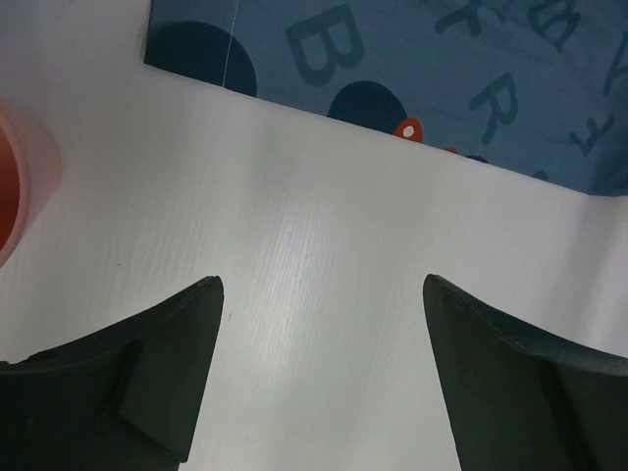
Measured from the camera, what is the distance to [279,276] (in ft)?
0.973

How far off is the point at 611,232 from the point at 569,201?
0.096m

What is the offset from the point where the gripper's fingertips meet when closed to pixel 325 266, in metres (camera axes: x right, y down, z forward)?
(0.004, 0.005, 0.161)

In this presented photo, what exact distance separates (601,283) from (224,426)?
466 mm

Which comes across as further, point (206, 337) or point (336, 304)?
point (336, 304)

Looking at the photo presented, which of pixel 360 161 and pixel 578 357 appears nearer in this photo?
pixel 578 357

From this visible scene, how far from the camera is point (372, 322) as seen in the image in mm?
339

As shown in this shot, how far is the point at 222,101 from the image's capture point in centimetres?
25.6

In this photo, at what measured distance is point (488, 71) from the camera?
33.6 centimetres

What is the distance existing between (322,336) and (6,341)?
216mm

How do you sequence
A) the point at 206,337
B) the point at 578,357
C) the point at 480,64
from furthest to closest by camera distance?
the point at 480,64, the point at 206,337, the point at 578,357

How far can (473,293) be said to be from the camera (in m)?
0.382

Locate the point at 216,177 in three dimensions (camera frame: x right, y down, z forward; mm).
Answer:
(-71, -41, 264)

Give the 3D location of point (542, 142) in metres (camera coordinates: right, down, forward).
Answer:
(0.223, -0.093, 0.379)

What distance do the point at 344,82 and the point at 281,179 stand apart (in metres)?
0.087

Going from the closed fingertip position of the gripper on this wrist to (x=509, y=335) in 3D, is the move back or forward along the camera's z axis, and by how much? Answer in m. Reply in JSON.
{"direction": "back", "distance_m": 0.062}

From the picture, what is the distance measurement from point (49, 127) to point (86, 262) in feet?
0.277

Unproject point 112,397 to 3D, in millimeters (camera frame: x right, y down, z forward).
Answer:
(-40, 31, 73)

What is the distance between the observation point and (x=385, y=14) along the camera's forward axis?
0.946 ft

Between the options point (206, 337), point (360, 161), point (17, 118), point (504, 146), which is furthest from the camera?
point (504, 146)

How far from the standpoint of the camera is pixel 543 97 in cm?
36.8

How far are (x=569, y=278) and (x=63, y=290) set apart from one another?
495 millimetres

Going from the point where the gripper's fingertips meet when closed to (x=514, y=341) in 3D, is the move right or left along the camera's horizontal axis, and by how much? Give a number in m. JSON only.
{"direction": "right", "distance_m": 0.042}

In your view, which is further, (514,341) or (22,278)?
(22,278)

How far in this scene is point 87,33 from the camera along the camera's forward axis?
0.724ft

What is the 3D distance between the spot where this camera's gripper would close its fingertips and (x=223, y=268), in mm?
147

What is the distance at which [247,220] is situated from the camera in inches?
10.97
